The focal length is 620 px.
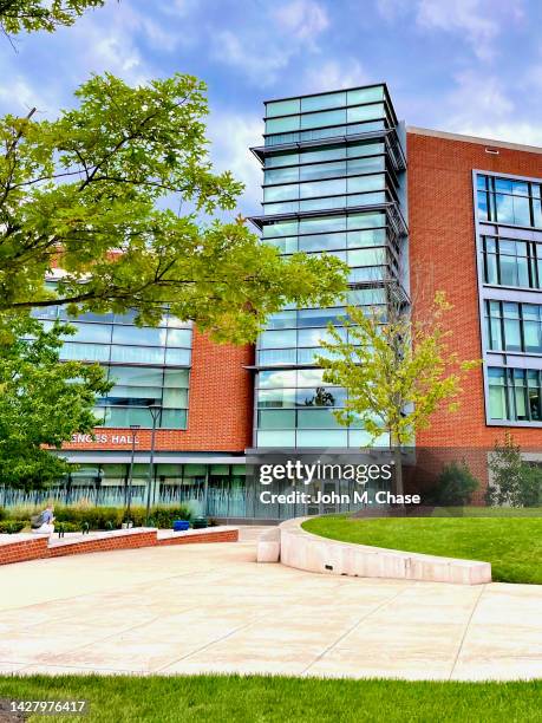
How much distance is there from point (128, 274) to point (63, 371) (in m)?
22.5

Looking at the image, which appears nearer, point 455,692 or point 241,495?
point 455,692

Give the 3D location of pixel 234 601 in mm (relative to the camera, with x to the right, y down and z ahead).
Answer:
(-560, 3676, 9523)

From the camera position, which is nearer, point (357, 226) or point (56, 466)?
point (56, 466)

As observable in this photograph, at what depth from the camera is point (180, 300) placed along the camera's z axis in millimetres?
6828

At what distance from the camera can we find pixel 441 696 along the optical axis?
4695 millimetres

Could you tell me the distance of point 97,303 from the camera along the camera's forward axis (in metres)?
6.59

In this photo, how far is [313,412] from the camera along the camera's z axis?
1469 inches

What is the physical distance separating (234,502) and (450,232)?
22.4 meters

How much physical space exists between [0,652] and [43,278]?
3.84m

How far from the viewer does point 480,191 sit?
138 feet

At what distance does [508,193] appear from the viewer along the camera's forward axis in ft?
139

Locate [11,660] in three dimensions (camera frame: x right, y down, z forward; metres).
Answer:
(-2.47, 2.84, 5.91)

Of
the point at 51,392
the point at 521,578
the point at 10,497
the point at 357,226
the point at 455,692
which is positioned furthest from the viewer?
the point at 357,226

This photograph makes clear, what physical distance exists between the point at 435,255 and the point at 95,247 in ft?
124

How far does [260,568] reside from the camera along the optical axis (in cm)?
1477

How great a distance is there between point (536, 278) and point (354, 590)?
116 ft

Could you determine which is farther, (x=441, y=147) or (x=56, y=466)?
(x=441, y=147)

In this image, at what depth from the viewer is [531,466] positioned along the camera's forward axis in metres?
28.2

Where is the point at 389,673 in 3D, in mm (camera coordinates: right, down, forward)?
(1031, 2728, 5438)

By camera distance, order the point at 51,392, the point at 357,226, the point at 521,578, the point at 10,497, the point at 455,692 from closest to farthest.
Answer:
the point at 455,692
the point at 521,578
the point at 51,392
the point at 10,497
the point at 357,226

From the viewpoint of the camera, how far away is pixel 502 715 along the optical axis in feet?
14.0

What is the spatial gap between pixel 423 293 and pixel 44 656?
31.7m
